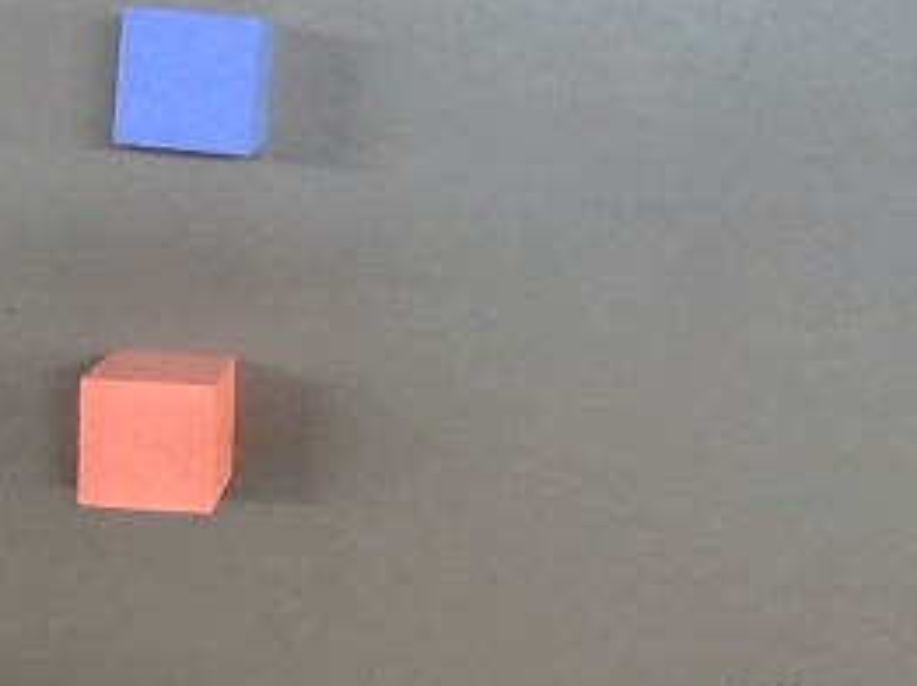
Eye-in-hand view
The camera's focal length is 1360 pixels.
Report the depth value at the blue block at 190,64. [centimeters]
59.3 cm
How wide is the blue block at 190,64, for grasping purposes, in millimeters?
65 mm
